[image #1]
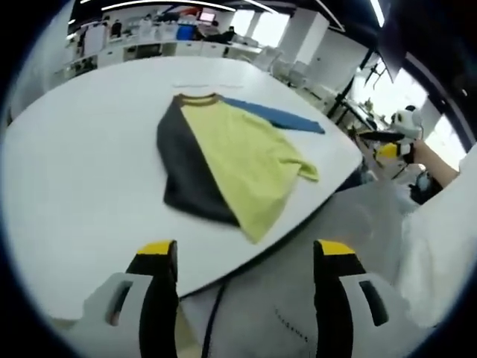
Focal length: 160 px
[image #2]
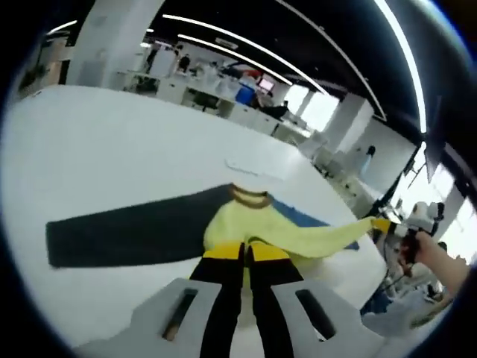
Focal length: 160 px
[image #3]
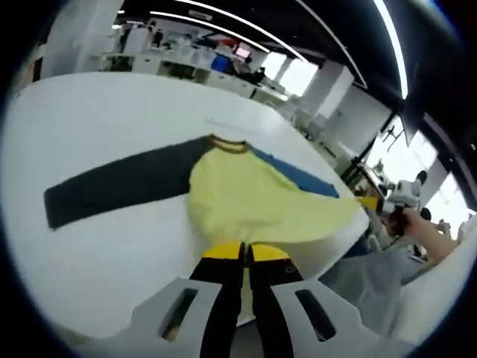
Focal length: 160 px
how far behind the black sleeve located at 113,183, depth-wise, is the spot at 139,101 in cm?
23.7 cm
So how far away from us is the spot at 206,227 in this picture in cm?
24.3 cm
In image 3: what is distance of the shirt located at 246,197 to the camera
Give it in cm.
34.1 cm
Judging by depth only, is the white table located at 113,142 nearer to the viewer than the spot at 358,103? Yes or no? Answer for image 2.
Yes
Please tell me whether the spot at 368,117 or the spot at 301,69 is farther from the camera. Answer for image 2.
The spot at 301,69
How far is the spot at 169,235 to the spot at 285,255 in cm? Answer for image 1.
19.4 cm
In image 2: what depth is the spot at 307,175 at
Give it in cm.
86.0 cm
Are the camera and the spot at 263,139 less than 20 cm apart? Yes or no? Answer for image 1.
No
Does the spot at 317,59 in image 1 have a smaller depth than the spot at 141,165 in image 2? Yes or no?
No
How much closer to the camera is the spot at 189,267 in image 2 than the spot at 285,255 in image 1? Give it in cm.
3.3 cm
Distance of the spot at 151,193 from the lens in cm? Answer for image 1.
22.3 cm
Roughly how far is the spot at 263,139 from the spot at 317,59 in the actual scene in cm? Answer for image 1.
520.4 cm
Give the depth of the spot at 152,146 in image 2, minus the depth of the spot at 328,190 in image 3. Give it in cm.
-16.1 cm
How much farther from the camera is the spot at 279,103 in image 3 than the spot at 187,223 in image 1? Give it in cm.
267.9 cm
